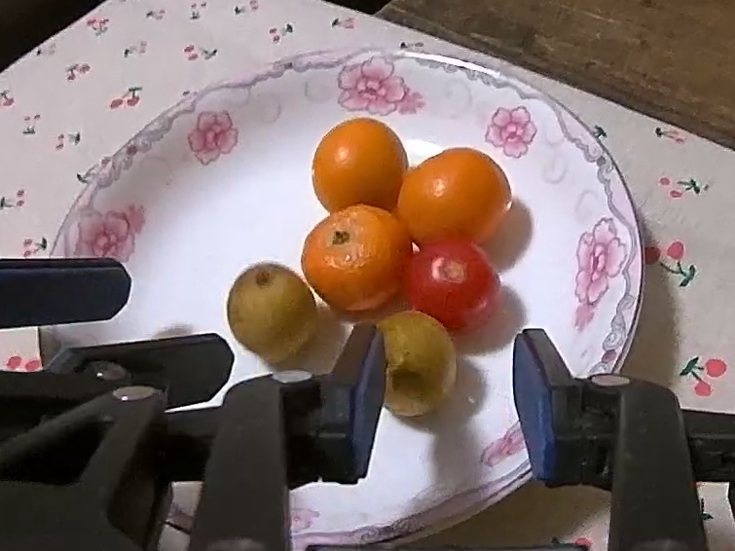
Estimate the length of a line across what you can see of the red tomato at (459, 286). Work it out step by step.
Real size ~ 2.7 cm
Edge pixels: (412, 257), (491, 306)
Apparent size = sqrt((491 - 412)**2 + (306 - 257)**2) = 93 px
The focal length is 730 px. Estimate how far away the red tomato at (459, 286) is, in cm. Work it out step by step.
Distance from the camera = focal length * real size / apparent size = 730 * 2.7 / 93 = 21.2 cm
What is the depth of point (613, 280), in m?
0.197
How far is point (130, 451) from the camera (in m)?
0.075
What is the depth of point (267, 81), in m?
0.269
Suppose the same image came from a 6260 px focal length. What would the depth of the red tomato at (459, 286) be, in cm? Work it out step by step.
Distance from the camera = focal length * real size / apparent size = 6260 * 2.7 / 93 = 181.7 cm
